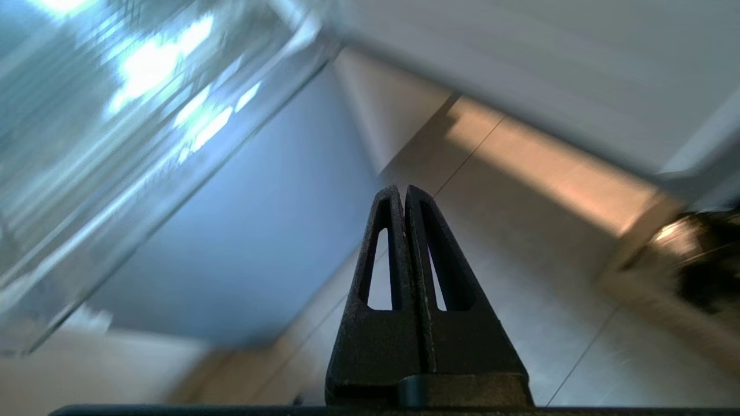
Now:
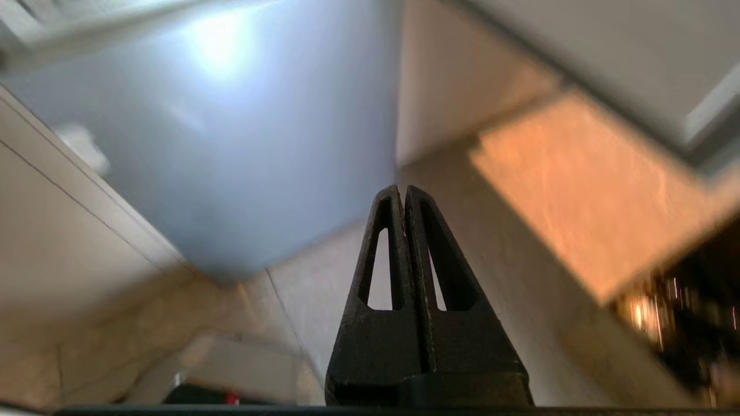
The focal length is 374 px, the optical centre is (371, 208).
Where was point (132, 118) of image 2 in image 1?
[114, 271]
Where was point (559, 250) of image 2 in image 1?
[569, 197]
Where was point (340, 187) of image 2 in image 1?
[337, 221]
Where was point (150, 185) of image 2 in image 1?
[159, 311]
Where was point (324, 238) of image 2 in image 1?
[340, 266]
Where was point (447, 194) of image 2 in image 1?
[441, 179]
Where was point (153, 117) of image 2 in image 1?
[134, 260]
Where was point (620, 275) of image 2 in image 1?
[636, 201]
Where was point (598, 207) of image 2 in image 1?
hidden
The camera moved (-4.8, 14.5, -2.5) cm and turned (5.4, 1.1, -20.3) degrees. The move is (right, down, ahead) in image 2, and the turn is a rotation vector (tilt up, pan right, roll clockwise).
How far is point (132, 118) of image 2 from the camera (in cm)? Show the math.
In image 1: (114, 271)
Lens distortion: small
Corrected for the turn = (114, 271) rotated by (-5.4, -1.1, 20.3) degrees = (89, 211)
Parallax in y = 211 - 118 = 93 px
Pixels from centre = 211 - 208 = 3 px
Depth = (focal length * move down - pixels from centre * move ahead) / parallax = (374 * 14.5 - 3 * (-2.5)) / 93 = (5423 - (-7.5)) / 93 = 5430.5 / 93 = 58.4 cm
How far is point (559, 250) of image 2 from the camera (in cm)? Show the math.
In image 1: (569, 197)
Lens distortion: small
Corrected for the turn = (569, 197) rotated by (-5.4, -1.1, 20.3) degrees = (547, 300)
Parallax in y = 300 - 250 = 50 px
Pixels from centre = 300 - 208 = 92 px
Depth = (focal length * move down - pixels from centre * move ahead) / parallax = (374 * 14.5 - 92 * (-2.5)) / 50 = (5423 - (-230)) / 50 = 5653 / 50 = 113.1 cm
